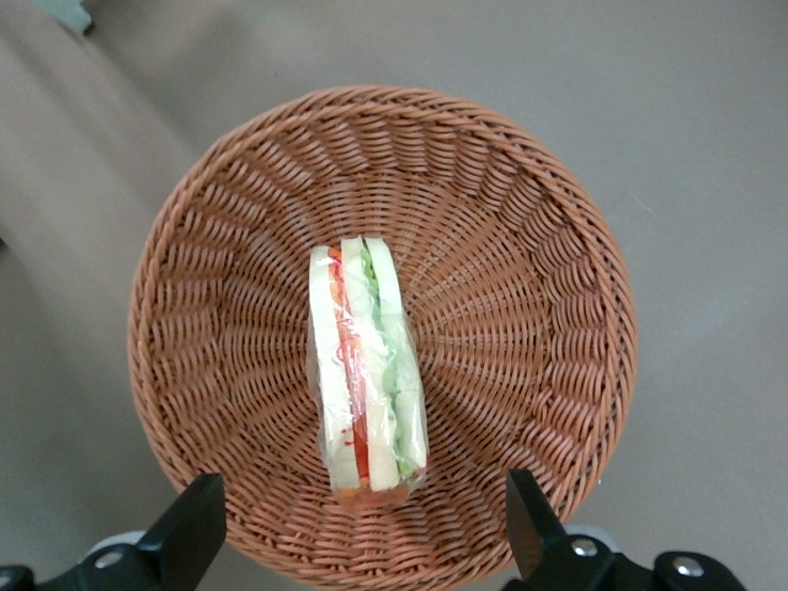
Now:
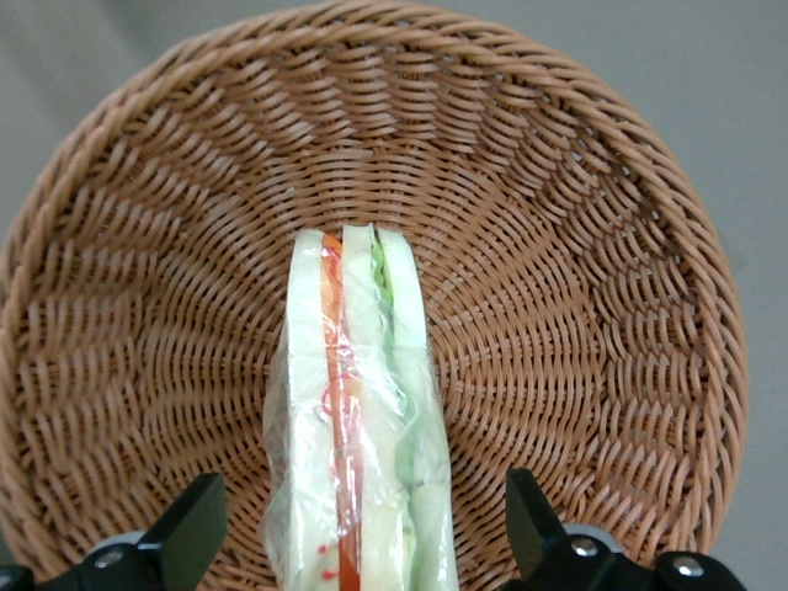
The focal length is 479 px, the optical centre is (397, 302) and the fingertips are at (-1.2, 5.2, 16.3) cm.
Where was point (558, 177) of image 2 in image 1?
[487, 180]
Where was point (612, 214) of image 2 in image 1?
[528, 201]
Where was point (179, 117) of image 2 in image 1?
[222, 187]
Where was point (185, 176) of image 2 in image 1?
[232, 223]
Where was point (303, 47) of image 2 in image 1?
[294, 128]
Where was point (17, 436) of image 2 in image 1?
[159, 407]
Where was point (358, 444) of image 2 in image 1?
[359, 374]
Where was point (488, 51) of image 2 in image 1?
[415, 108]
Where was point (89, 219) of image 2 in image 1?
[178, 264]
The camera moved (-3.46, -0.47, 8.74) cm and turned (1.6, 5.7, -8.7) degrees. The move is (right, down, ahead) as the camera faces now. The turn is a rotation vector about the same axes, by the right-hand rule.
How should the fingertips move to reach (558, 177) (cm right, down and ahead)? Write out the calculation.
Same point in image 1: (487, 180)
Lens distortion: small
With the camera's turn undone = (487, 180) rotated by (-1.6, -5.7, 8.7) degrees = (454, 207)
Shift in x = 454 - 558 = -104 px
Pixels from centre = 454 - 397 = 57 px
Depth = (focal length × move right - pixels from centre × move ahead) / shift = (479 × (-3.46) - 57 × 8.74) / (-104) = (-1657.34 - 498.18) / (-104) = -2155.52 / (-104) = 20.7 cm
Right of the camera = (x - centre x) × depth / focal length = (558 - 397) × 20.7 / 479 = 7.0 cm
Down from the camera = (y - centre y) × depth / focal length = (177 - 302) × 20.7 / 479 = -5.4 cm
Offset = (right, down, depth) - fingertips = (7.0, -5.4, 20.7) - (-1.2, 5.2, 16.3) = (8.2, -10.6, 4.4) cm
Would the fingertips close on that exact spot? no
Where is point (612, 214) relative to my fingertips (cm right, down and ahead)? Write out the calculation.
Same point in image 1: (528, 201)
Lens distortion: small
With the camera's turn undone = (528, 201) rotated by (-1.6, -5.7, 8.7) degrees = (490, 234)
Shift in x = 490 - 612 = -122 px
Pixels from centre = 490 - 397 = 93 px
Depth = (focal length × move right - pixels from centre × move ahead) / shift = (479 × (-3.46) - 93 × 8.74) / (-122) = (-1657.34 - 812.82) / (-122) = -2470.16 / (-122) = 20.2 cm
Right of the camera = (x - centre x) × depth / focal length = (612 - 397) × 20.2 / 479 = 9.1 cm
Down from the camera = (y - centre y) × depth / focal length = (214 - 302) × 20.2 / 479 = -3.7 cm
Offset = (right, down, depth) - fingertips = (9.1, -3.7, 20.2) - (-1.2, 5.2, 16.3) = (10.3, -8.9, 3.9) cm
Would the fingertips close on that exact spot? no
